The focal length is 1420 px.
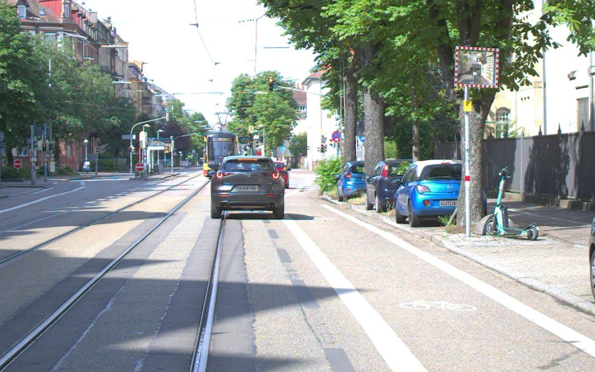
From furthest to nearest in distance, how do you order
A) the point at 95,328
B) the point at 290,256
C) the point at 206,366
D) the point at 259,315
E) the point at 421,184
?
1. the point at 421,184
2. the point at 290,256
3. the point at 259,315
4. the point at 95,328
5. the point at 206,366

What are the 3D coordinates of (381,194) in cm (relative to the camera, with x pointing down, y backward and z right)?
(26, -4149, 245)

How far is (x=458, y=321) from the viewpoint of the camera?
13741mm

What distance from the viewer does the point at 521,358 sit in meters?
11.4

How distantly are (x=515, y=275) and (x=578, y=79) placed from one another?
2015 inches

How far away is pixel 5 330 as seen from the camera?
1252cm

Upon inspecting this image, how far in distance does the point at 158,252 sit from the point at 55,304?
7260 mm

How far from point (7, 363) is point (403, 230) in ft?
66.1

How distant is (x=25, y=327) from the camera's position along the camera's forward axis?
12.8 meters

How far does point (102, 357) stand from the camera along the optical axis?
35.7 ft

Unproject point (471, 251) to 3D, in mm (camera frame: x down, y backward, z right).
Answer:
(1079, -23363, 2873)

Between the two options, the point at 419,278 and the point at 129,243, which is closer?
the point at 419,278

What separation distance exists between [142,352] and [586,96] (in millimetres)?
51752

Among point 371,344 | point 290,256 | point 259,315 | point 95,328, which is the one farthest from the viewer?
point 290,256

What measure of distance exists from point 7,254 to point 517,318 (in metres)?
10.4

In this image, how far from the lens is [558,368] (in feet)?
35.4

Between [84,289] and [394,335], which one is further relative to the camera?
[84,289]

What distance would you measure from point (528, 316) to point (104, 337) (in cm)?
450

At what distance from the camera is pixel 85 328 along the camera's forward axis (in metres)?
12.6

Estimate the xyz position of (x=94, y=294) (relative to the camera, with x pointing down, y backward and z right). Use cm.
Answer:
(121, -1586, -227)

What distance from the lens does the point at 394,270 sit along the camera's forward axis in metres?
19.6

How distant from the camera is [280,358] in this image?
10.9m

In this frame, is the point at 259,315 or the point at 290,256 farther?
the point at 290,256
